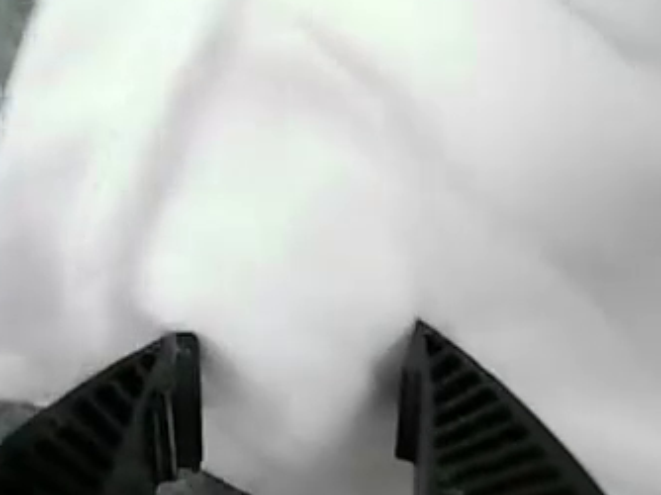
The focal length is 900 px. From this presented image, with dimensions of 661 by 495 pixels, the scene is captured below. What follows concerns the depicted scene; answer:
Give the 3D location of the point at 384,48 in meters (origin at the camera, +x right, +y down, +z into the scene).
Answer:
(0.007, -0.026, 0.118)

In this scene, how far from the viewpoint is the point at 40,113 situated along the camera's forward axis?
0.122 metres

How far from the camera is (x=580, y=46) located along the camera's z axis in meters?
0.120

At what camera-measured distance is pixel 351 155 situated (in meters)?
0.124

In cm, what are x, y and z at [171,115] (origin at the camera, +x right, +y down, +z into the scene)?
(-2.2, -1.8, 12.2)

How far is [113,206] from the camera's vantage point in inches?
4.94

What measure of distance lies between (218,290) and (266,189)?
1.6 cm

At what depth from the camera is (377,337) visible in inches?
5.19

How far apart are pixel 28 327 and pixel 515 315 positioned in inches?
2.77

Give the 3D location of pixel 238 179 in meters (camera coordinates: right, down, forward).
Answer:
(-0.013, -0.010, 0.125)

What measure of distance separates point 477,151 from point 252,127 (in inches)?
1.20

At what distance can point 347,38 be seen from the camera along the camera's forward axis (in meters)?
0.118

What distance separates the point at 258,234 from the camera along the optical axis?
0.127 meters

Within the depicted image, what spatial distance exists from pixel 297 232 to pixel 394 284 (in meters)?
0.016

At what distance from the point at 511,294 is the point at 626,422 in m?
0.023

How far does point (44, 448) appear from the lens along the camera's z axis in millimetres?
101

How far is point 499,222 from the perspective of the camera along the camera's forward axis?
0.126m
